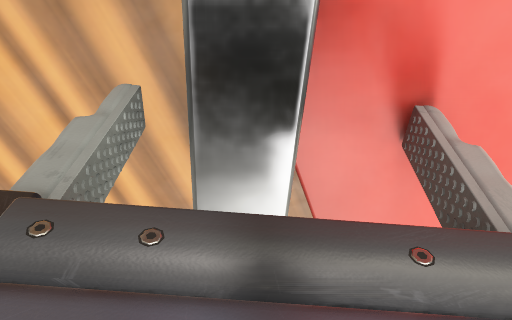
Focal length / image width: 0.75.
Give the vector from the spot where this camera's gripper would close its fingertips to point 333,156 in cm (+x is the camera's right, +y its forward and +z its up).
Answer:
(2.7, 1.1, -1.7)

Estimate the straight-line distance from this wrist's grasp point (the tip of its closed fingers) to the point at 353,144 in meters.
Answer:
0.04

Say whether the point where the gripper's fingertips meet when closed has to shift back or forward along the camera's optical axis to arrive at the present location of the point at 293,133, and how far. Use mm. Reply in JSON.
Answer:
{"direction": "back", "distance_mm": 40}

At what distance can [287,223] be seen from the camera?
0.08 metres

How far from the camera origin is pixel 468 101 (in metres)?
0.16

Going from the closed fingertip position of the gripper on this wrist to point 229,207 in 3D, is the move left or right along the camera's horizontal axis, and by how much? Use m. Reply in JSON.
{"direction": "left", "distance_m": 0.018}

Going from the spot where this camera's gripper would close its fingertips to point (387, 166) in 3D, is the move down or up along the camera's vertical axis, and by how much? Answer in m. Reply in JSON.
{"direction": "down", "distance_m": 0.022}

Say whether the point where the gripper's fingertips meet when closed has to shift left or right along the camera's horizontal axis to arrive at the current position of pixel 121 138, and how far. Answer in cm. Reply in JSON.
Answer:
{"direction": "left", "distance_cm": 5.6}

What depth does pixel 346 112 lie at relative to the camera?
160mm

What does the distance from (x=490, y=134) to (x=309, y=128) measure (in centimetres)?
8.0

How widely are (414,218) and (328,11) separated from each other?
0.12 m

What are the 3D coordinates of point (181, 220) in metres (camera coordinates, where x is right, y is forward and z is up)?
(-0.015, 0.076, -0.012)

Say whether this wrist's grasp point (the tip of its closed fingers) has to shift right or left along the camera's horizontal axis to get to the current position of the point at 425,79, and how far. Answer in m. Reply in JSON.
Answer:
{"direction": "right", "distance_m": 0.059}

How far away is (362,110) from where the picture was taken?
16.0 cm

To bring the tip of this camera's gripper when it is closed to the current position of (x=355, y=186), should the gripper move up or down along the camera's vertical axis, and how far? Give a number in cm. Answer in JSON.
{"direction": "down", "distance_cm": 3.1}

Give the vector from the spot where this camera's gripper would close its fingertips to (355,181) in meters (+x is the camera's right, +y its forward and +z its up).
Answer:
(0.039, 0.021, -0.029)

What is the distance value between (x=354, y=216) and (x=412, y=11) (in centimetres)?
10.2

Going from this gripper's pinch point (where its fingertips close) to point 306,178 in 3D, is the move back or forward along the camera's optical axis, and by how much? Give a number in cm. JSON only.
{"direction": "forward", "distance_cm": 1.9}

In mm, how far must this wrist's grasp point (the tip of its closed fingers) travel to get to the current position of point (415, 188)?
80

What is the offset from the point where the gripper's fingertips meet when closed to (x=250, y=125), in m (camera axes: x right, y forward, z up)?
(-0.010, -0.042, -0.008)
